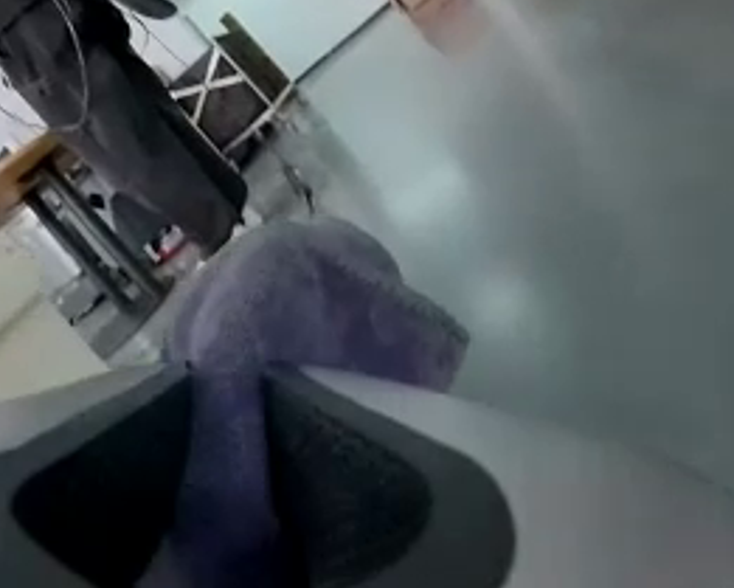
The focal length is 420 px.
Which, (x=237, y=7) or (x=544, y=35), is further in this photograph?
(x=237, y=7)

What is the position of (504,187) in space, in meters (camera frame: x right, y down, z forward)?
(0.220, -0.156, 0.671)

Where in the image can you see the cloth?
(234, 465)

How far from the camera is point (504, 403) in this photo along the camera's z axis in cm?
43.5

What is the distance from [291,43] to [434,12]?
3404mm

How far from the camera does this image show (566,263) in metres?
0.496

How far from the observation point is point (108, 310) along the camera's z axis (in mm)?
2076

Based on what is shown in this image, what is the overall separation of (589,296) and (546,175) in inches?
9.46

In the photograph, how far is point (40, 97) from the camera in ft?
2.617

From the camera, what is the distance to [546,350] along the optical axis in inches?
17.43

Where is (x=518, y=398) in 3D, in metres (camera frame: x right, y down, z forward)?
(0.143, 0.100, 0.428)

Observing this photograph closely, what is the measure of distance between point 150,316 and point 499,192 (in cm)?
131.4

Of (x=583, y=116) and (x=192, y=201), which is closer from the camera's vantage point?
(x=583, y=116)

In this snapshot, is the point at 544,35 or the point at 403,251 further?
the point at 544,35

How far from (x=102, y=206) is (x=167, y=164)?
1232 millimetres

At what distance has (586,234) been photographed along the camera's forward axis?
500 mm

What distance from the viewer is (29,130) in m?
2.878

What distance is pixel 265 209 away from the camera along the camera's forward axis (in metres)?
1.541
